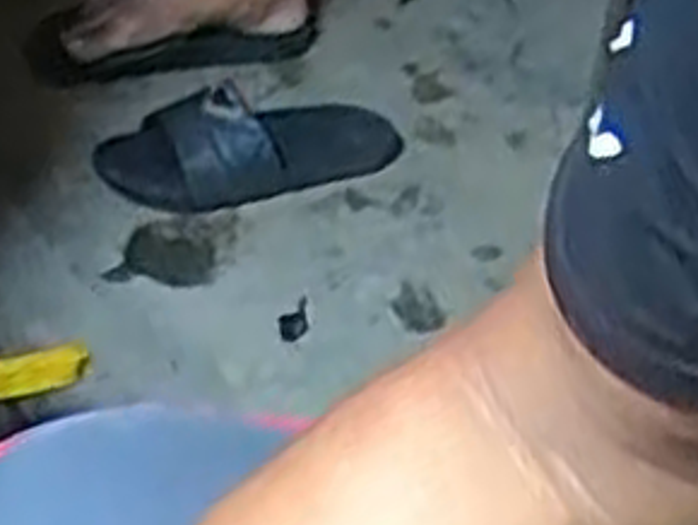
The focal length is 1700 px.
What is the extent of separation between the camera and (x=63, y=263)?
1.253m

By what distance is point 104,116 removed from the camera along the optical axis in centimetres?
143.1

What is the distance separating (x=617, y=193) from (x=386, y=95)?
1152 millimetres

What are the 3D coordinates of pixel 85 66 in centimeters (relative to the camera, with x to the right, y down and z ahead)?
(-22.9, -17.0, 147.0)

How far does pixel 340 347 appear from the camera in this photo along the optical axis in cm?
126.1

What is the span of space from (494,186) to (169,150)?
0.278m

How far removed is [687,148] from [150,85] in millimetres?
1165

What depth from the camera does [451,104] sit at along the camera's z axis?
59.85 inches

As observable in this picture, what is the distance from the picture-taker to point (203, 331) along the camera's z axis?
1.238 metres

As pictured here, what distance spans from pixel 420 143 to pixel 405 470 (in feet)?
3.396

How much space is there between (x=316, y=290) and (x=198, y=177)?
0.138m

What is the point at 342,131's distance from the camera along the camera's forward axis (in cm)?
144.8

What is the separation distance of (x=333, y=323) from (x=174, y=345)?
126 mm

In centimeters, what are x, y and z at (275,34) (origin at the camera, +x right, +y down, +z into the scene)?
(-6.7, -20.5, 154.9)

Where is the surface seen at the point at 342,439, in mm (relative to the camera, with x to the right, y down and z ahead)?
(-2, 48, 459)

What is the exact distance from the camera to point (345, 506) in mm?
445

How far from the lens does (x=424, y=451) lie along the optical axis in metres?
0.447

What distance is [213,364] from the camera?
121.9 cm
